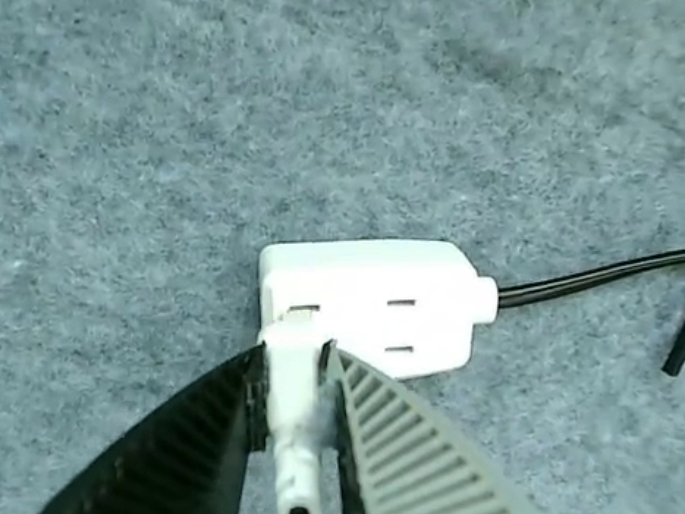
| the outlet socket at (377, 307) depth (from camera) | 0.15 m. |
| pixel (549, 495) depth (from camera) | 0.19 m. |
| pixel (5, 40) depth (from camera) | 0.14 m. |
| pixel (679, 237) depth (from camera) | 0.17 m. |
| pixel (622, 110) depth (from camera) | 0.16 m. |
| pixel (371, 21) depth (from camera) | 0.15 m. |
